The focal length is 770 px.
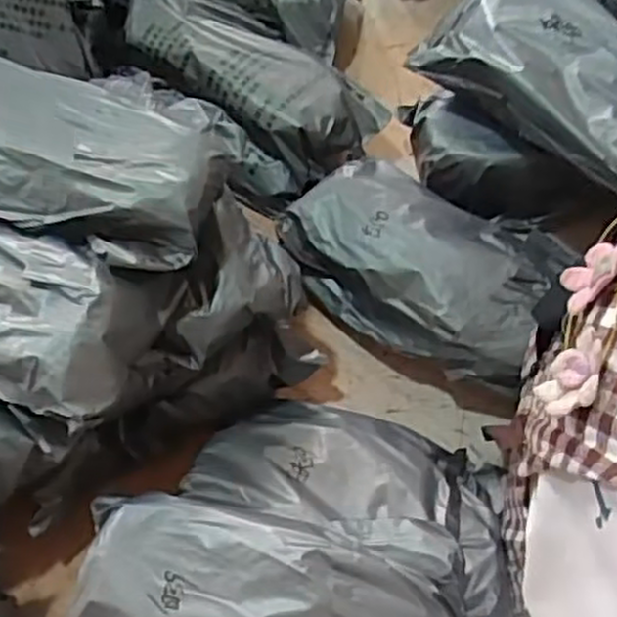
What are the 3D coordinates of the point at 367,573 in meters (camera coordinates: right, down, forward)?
(0.038, 0.172, 0.489)

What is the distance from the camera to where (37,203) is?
54.8 cm

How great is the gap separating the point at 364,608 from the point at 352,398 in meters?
0.239

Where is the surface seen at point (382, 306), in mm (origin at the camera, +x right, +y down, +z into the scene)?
(64, -1, 664)

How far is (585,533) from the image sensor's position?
0.315 metres

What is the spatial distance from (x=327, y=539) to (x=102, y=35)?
0.543 m

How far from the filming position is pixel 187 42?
0.760 meters

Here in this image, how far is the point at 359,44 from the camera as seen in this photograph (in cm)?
84.4

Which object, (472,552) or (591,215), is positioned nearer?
(472,552)

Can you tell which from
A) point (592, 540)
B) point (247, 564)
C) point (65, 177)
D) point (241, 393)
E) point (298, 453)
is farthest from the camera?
point (241, 393)

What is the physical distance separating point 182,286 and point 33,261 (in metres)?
0.107

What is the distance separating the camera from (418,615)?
478 mm

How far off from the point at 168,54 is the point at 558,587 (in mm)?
613

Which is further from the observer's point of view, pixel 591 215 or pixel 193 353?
pixel 591 215

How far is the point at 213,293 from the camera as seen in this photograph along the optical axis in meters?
0.579

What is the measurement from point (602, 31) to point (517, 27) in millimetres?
67

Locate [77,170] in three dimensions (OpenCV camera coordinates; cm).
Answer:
(-15.5, -9.2, 54.2)

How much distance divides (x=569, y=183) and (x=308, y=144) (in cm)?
24.0

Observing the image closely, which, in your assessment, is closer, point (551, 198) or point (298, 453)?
point (298, 453)

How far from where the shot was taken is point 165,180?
0.537 m

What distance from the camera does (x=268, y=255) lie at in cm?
61.5

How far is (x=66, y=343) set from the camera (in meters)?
0.490

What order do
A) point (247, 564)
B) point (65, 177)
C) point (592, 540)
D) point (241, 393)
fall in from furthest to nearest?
point (241, 393)
point (65, 177)
point (247, 564)
point (592, 540)
